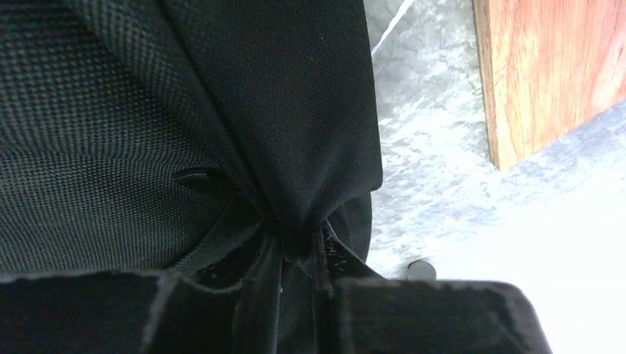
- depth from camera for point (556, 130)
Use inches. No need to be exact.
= 10
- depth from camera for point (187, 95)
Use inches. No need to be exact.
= 4
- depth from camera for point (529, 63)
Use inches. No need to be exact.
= 8
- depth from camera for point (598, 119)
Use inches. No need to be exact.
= 12
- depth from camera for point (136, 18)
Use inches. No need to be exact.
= 3
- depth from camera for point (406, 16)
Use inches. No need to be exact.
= 6
